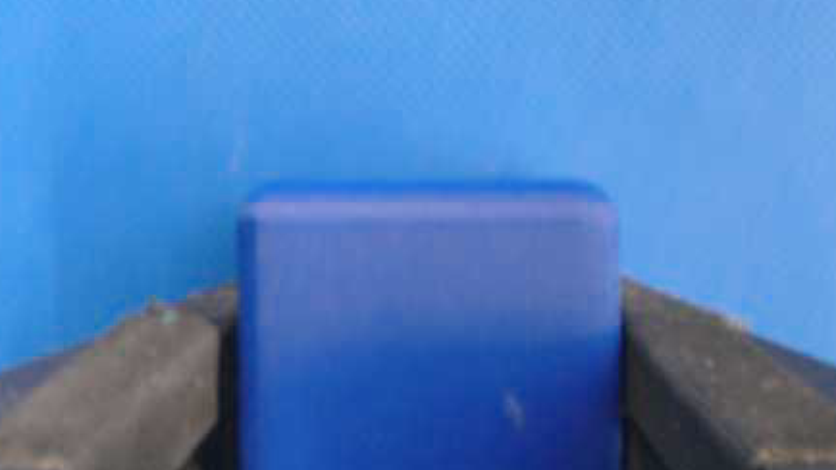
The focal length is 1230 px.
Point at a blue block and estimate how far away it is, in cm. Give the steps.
Location: (430, 330)
Edges: (241, 368), (619, 366)
Span in the image = √((619 − 241)² + (368 − 366)²) = 378 px
Physical span ≈ 4.1 cm
Depth = focal length × physical span / span in the image = 1230 × 4.1 / 378 = 13.3 cm
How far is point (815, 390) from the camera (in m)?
0.110
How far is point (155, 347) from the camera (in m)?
0.128
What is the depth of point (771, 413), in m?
0.105
